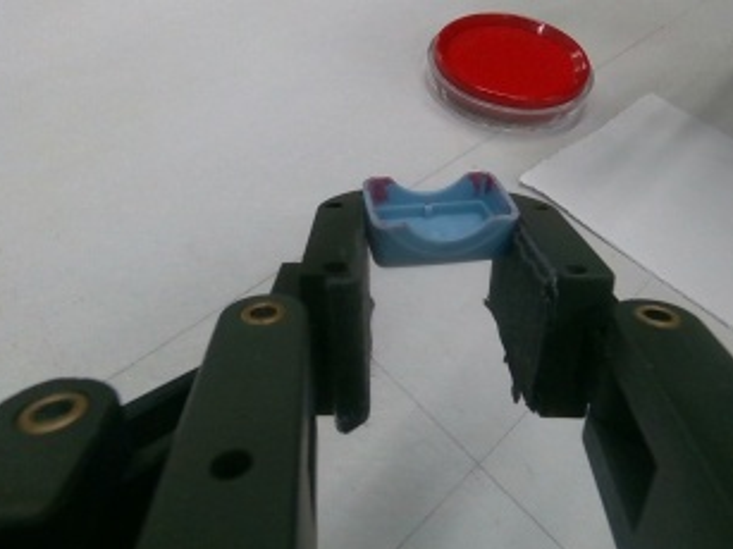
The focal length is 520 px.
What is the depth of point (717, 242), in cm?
20.8
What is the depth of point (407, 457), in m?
0.149
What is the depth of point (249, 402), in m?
0.061
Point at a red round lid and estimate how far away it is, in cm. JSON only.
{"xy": [509, 60], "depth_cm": 25.1}
